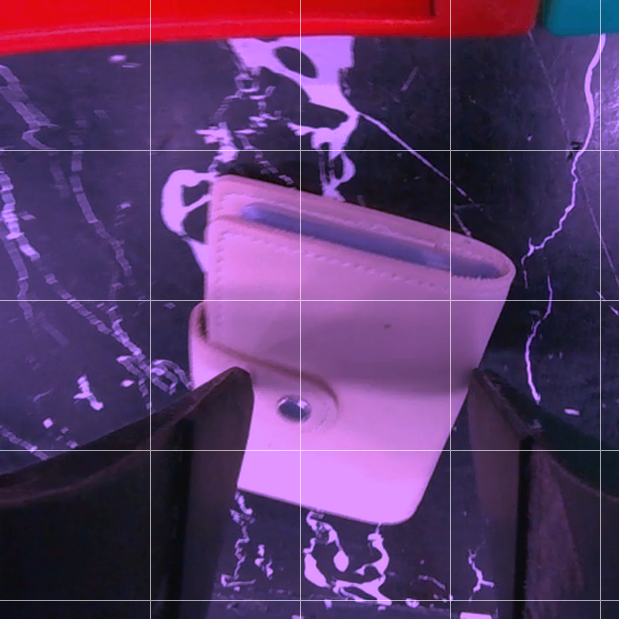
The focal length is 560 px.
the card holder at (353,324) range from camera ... 5.5 inches
